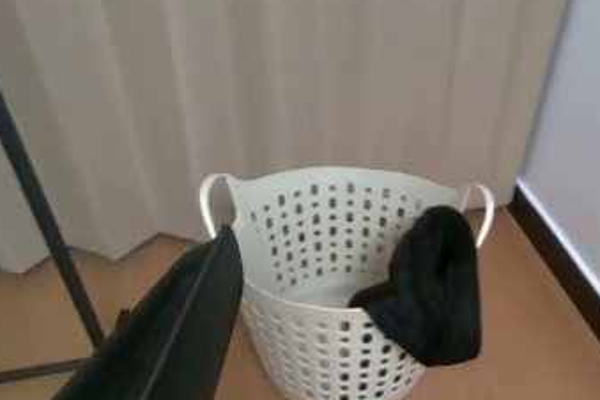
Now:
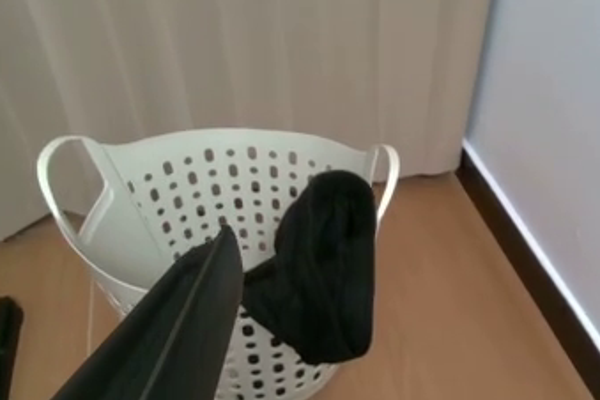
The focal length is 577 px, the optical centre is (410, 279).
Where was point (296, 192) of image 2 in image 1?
[386, 221]
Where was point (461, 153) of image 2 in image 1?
[514, 189]
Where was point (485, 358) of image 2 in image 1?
[546, 370]
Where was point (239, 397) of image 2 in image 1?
[344, 398]
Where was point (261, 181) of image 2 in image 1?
[355, 212]
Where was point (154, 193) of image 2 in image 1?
[269, 222]
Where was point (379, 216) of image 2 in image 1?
[478, 245]
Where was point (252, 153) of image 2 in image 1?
[350, 188]
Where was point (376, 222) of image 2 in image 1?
[476, 249]
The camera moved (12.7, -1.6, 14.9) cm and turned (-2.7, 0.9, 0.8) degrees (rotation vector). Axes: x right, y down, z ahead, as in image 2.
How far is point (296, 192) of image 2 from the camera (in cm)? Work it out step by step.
In image 1: (386, 221)
Lens distortion: small
Corrected for the turn = (386, 221) rotated by (2.7, -0.9, -0.8) degrees = (376, 194)
Parallax in x = 376 - 296 = 80 px
Pixels from centre = 376 - 410 = -34 px
Depth = (focal length * move right - pixels from centre * move ahead) / parallax = (577 * 12.7 - (-34) * 14.9) / 80 = (7327.9 - (-506.6)) / 80 = 7834.5 / 80 = 97.9 cm
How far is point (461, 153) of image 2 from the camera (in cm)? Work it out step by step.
In image 1: (514, 189)
Lens distortion: small
Corrected for the turn = (514, 189) rotated by (2.7, -0.9, -0.8) degrees = (504, 160)
Parallax in x = 504 - 461 = 43 px
Pixels from centre = 504 - 410 = 94 px
Depth = (focal length * move right - pixels from centre * move ahead) / parallax = (577 * 12.7 - 94 * 14.9) / 43 = (7327.9 - 1400.6) / 43 = 5927.3 / 43 = 137.8 cm
